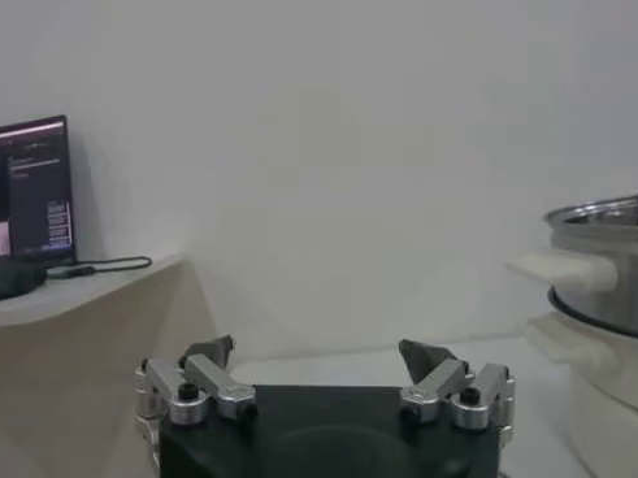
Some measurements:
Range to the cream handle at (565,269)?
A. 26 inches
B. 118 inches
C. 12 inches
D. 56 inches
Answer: C
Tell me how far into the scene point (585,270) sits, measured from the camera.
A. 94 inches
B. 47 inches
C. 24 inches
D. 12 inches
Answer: D
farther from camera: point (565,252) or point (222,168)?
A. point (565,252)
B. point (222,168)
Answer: B
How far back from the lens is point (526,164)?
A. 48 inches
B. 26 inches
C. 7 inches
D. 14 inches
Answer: B
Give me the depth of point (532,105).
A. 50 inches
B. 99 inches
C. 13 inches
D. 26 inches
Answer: D
